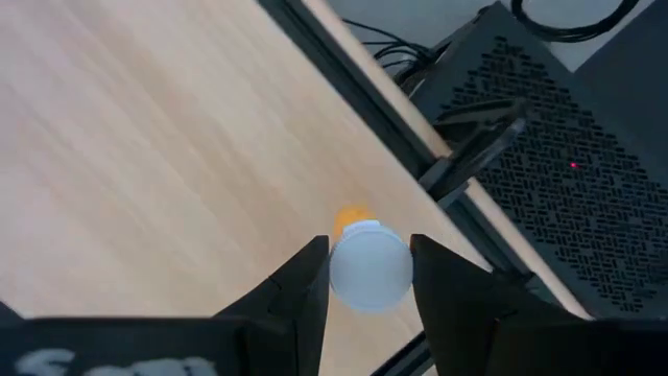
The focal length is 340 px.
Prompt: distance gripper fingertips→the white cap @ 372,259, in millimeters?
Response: Distance is 7 millimeters.

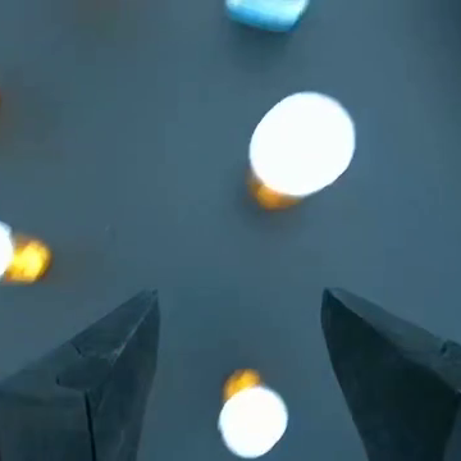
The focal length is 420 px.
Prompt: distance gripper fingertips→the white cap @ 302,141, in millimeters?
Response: Distance is 115 millimeters.

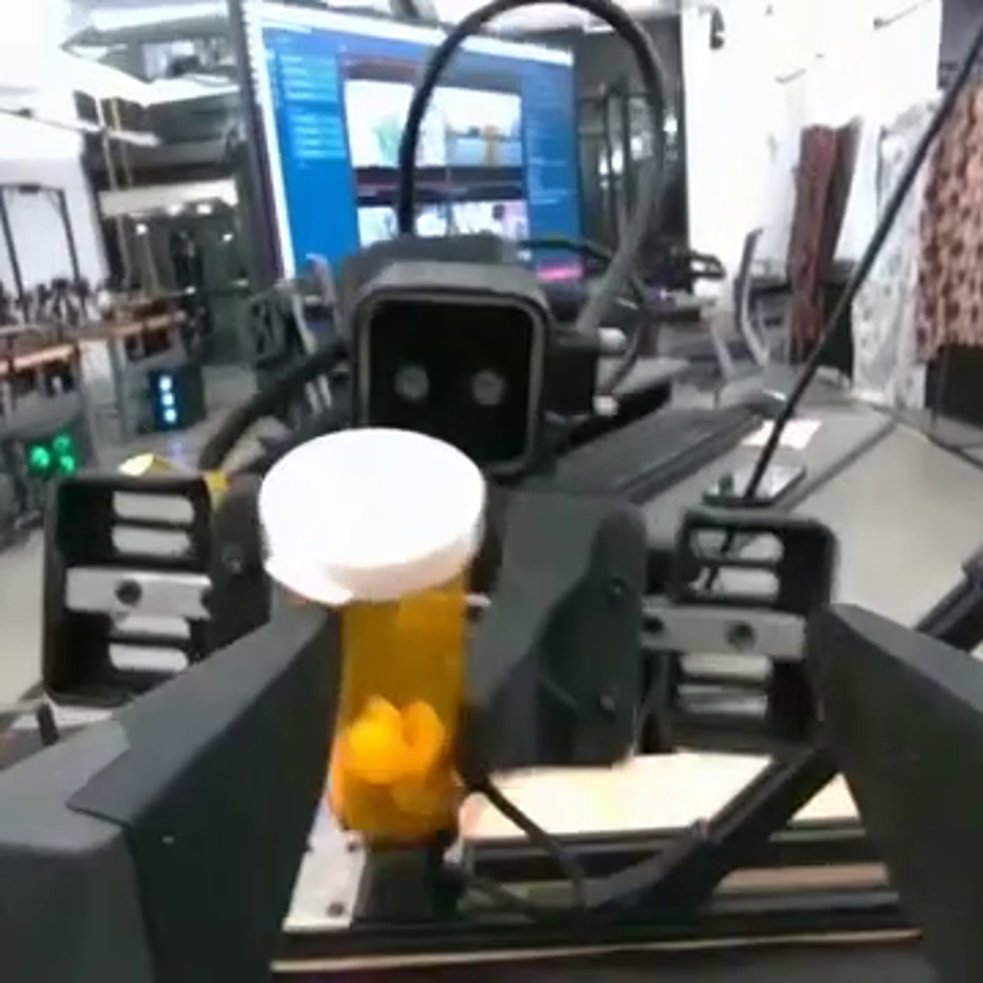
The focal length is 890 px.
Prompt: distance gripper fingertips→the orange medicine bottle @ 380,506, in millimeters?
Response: Distance is 33 millimeters.

